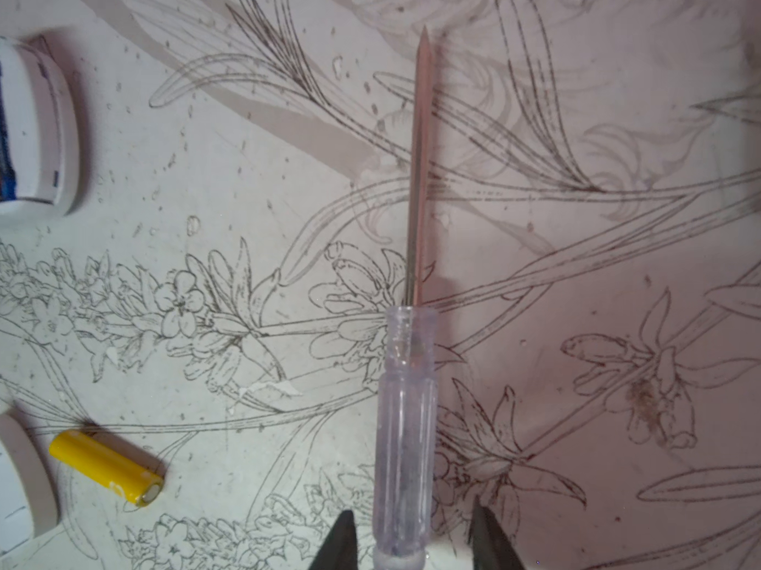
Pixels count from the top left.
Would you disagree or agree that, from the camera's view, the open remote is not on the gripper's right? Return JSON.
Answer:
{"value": "agree"}
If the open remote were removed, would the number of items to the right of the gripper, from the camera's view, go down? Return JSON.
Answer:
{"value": "no"}
